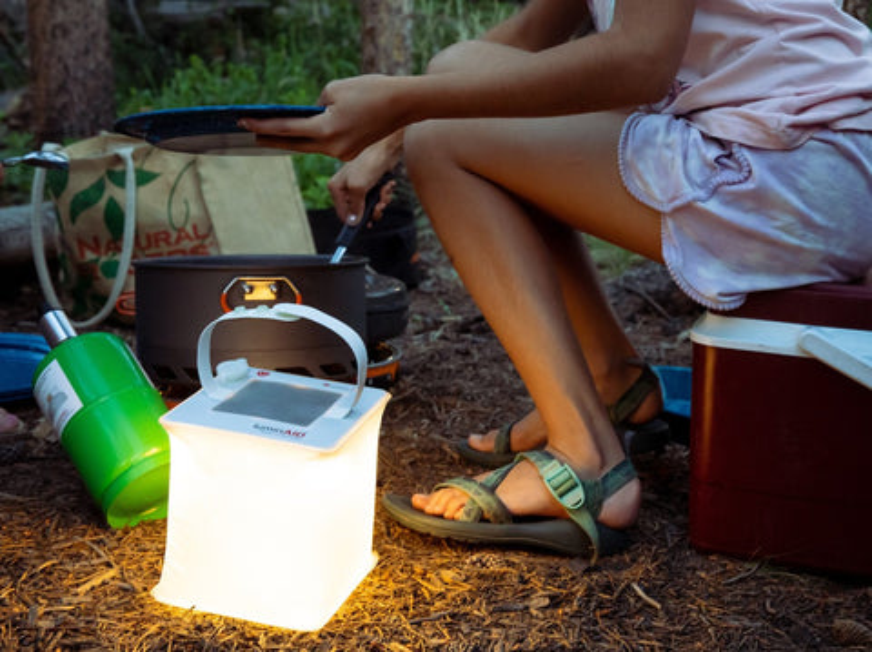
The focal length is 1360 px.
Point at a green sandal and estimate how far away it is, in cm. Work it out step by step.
Pixel: (527, 529)
Edge pixels: (387, 513), (634, 476)
Size in the image = √((634 - 387)² + (513 - 476)²) = 250 px
True size ≈ 23.3 cm
Depth = focal length × true size / size in the image = 1360 × 23.3 / 250 = 126.8 cm
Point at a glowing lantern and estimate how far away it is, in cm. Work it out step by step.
Pixel: (273, 487)
Edge pixels: (251, 618), (298, 306)
Size in the image = √((298 - 251)² + (618 - 306)²) = 316 px
True size ≈ 26.3 cm
Depth = focal length × true size / size in the image = 1360 × 26.3 / 316 = 113.2 cm
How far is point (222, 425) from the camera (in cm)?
111.3
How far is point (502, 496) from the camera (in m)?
1.295
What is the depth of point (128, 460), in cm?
125.7
